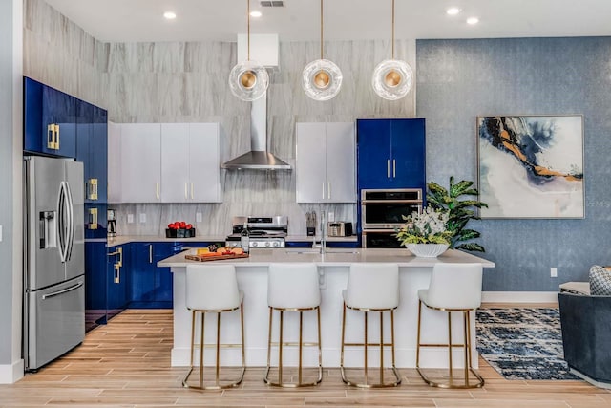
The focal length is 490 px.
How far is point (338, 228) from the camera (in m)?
6.164
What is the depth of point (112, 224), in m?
6.270
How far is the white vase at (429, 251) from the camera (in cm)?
389.1
